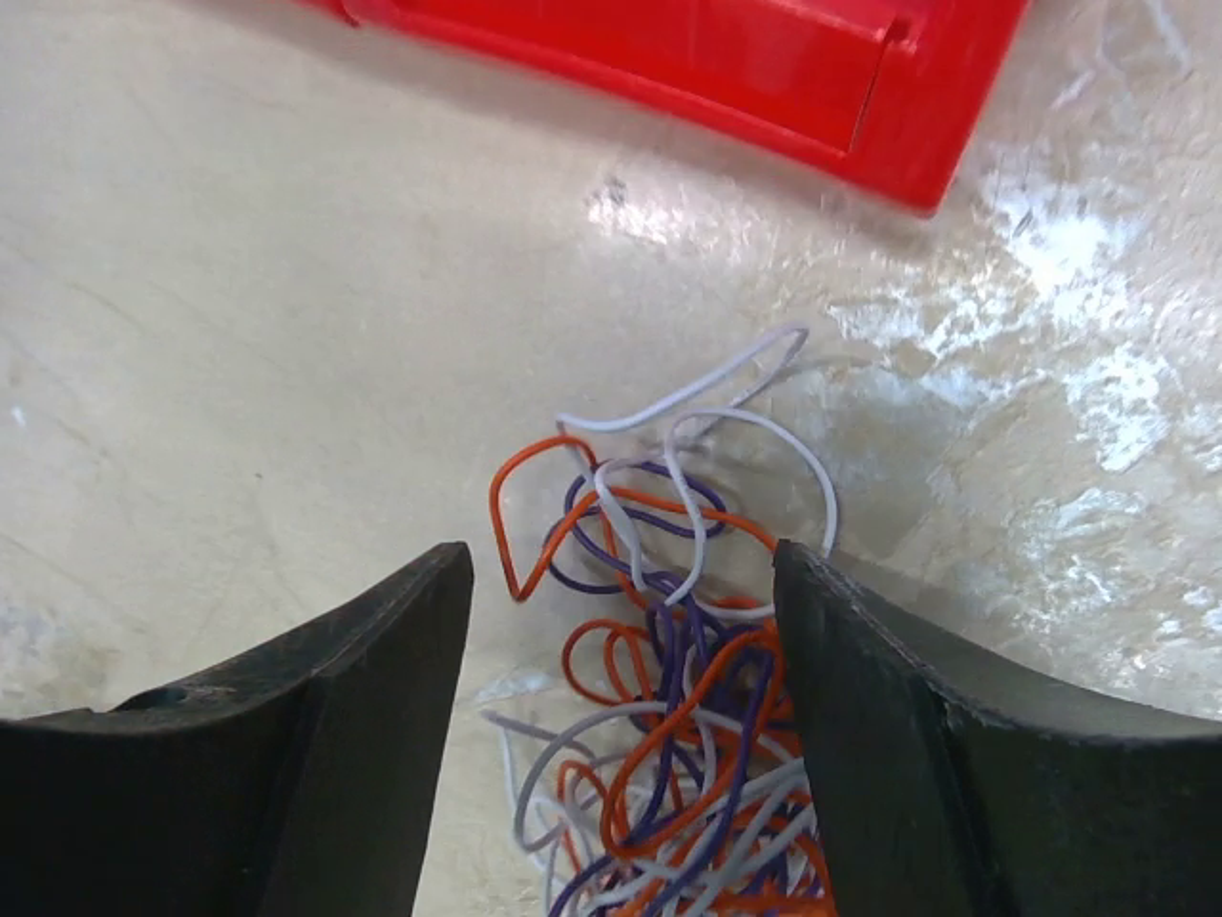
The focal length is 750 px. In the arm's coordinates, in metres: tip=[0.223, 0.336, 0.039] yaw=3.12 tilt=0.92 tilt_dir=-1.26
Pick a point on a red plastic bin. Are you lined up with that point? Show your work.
Red plastic bin: at (867, 90)
Where the gripper would land if it went straight down: (656, 548)
Gap right in the image ~ 0.045 m
Gap up in the image ~ 0.090 m
Image right, in the arm's axes = (cos(yaw), sin(yaw)) = (cos(3.12), sin(3.12)) = (-1.000, 0.022)
Image up, in the arm's axes = (-sin(yaw), cos(yaw)) = (-0.022, -1.000)
Move = gap right * image right + gap up * image up = 0.045 * (-1.000, 0.022) + 0.090 * (-0.022, -1.000) = (-0.047, -0.089) m
New position = tip + move = (0.223, 0.336) + (-0.047, -0.089) = (0.176, 0.247) m
Length of the move = sqrt((-0.047)**2 + (-0.089)**2) = 0.101 m
Lined up (within 0.02 m)? 0.101 >= 0.02, so no
